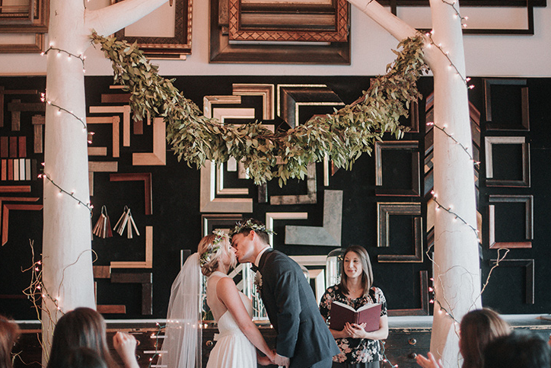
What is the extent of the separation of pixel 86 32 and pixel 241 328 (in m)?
2.00

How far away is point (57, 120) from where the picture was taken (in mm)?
3192

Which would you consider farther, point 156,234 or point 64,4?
point 156,234

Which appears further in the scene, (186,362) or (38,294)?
(38,294)

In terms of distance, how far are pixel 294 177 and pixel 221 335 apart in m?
1.18

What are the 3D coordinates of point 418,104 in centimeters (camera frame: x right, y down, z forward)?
(117, -66, 467)

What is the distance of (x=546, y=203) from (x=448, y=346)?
1.93m

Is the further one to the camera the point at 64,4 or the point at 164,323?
the point at 164,323

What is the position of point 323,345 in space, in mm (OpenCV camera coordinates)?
(274, 936, 3269)

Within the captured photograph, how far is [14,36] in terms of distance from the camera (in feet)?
14.7

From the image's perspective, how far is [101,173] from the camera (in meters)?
4.45

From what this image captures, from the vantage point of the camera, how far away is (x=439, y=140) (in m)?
3.61

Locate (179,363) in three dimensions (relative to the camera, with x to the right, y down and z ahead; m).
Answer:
(-0.61, 1.15, 3.57)

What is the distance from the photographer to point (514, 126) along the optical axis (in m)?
4.72

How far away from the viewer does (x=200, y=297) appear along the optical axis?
12.3 ft

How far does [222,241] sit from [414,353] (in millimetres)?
1582

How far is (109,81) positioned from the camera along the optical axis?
14.7ft

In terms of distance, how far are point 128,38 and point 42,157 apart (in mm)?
1188

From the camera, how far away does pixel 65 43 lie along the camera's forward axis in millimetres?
3242

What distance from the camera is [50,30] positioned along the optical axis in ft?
10.8

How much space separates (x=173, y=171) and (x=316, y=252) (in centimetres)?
133
